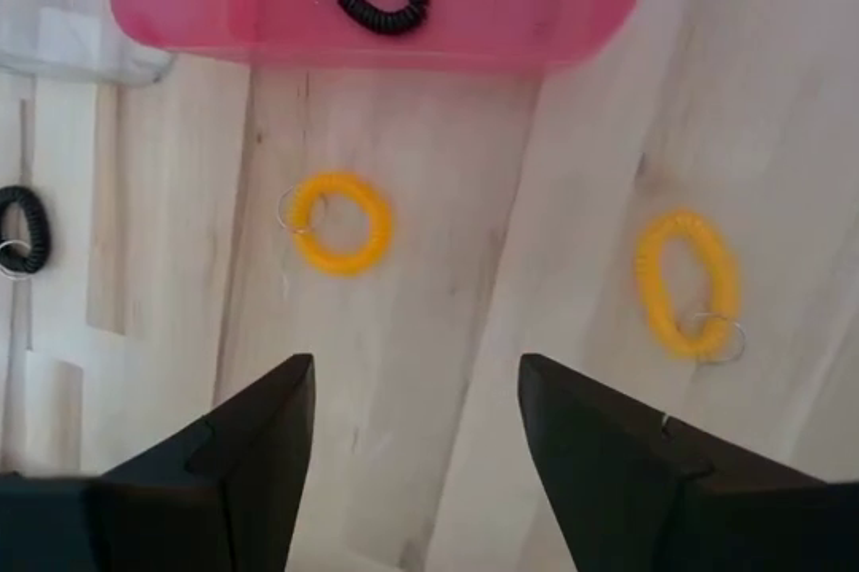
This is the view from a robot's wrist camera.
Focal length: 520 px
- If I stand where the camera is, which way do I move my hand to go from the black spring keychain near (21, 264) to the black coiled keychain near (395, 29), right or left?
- right
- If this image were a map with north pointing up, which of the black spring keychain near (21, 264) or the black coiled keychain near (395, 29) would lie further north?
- the black coiled keychain
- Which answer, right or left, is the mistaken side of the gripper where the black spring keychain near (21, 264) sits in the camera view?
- right
